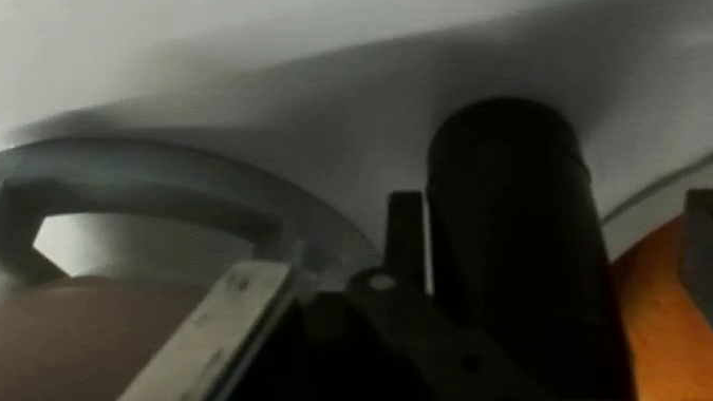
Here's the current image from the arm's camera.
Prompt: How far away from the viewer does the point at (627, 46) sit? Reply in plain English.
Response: The point at (627, 46) is at a depth of 15.2 cm.

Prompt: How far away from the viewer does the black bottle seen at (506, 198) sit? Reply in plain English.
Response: The black bottle seen at (506, 198) is at a depth of 14.5 cm.

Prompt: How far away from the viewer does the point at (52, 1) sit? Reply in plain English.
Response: The point at (52, 1) is at a depth of 15.9 cm.

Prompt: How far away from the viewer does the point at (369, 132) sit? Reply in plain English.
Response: The point at (369, 132) is at a depth of 17.5 cm.

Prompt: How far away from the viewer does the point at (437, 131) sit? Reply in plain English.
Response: The point at (437, 131) is at a depth of 17.0 cm.

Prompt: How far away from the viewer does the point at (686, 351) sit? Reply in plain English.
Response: The point at (686, 351) is at a depth of 19.7 cm.

